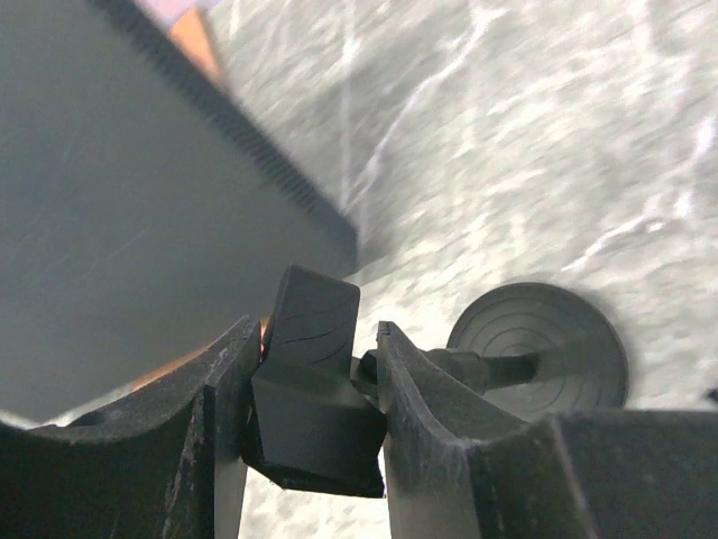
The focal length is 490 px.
1. Determine whether the spot at 148,175 or the spot at 210,371 is closer to the camera.
the spot at 210,371
2. is the clip @ 314,393 closer than 9 inches to the camera
Yes or no?
yes
3. How far does the camera sit from the spot at 272,40?
19.1 inches
4. Tell me how far into the scene the spot at 92,36 sits, measured from the camera.
8.9 inches
